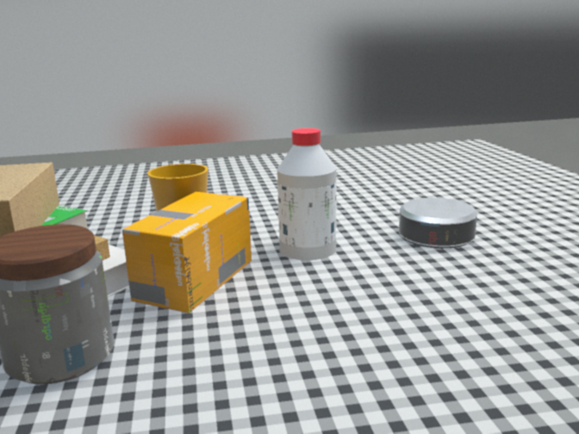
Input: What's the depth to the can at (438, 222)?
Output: I'd estimate 606 millimeters.
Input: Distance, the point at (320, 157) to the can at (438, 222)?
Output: I'd say 149 millimeters.
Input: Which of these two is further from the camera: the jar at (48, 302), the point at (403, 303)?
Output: The point at (403, 303), it's more distant.
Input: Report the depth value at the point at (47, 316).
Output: I'd estimate 371 millimeters.
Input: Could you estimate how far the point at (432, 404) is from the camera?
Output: I'd estimate 369 millimeters.
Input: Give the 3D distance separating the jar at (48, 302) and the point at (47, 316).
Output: Around 10 millimeters.
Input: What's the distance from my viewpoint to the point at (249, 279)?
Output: Estimated at 554 millimeters.
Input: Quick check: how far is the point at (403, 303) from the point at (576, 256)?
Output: roughly 220 millimeters
